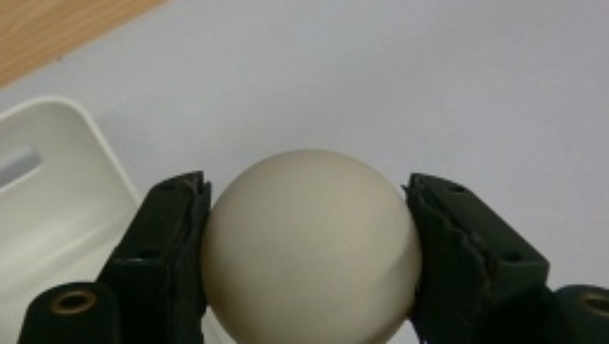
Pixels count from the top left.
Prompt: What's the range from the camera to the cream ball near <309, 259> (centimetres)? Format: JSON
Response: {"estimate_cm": 8.4}

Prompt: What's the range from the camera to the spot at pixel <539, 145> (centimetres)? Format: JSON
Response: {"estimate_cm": 33.3}

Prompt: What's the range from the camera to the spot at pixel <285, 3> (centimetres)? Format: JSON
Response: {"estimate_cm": 36.8}

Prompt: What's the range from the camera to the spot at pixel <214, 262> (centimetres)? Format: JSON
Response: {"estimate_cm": 8.9}

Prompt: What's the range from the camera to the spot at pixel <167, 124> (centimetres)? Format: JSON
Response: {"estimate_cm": 31.8}

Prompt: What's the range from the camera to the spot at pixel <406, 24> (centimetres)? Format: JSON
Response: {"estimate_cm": 36.7}

